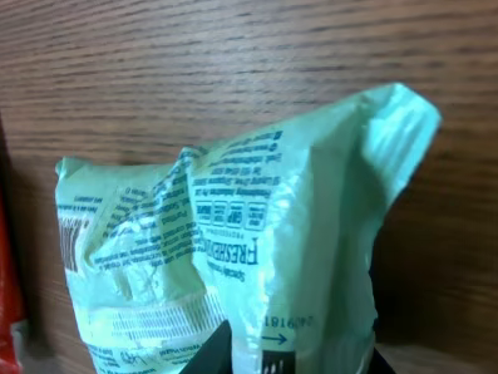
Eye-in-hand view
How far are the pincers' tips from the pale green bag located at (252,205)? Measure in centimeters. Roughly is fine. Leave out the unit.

4

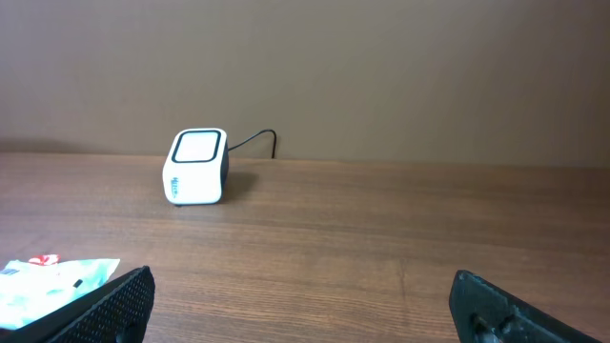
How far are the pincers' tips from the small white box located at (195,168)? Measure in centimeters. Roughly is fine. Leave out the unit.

41

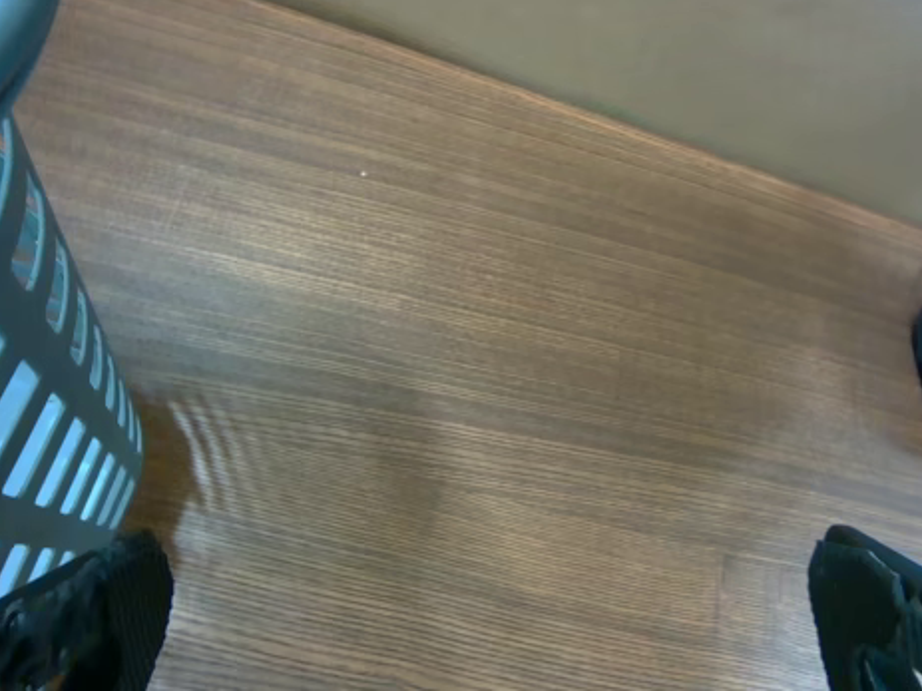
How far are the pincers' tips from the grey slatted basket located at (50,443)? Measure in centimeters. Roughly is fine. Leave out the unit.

14

